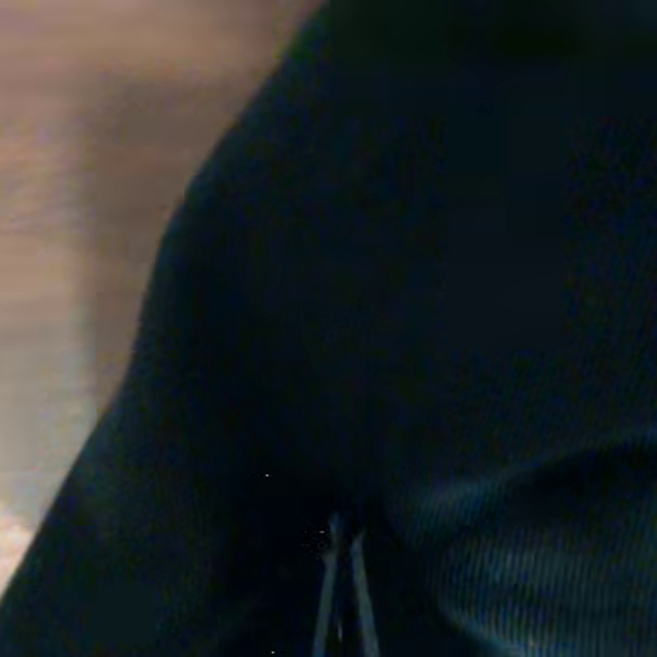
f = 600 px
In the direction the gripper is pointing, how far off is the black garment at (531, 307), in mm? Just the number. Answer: 18
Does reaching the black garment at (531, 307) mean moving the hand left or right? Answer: right
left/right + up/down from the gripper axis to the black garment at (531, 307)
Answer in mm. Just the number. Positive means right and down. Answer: [33, -33]
